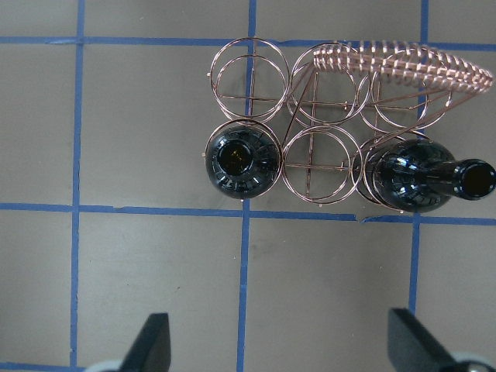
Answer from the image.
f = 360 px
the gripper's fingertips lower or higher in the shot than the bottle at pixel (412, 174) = lower
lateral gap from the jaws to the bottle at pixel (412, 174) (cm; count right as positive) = 13
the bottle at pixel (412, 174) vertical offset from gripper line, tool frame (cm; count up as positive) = 5
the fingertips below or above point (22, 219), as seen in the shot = below
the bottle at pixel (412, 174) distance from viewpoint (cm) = 32
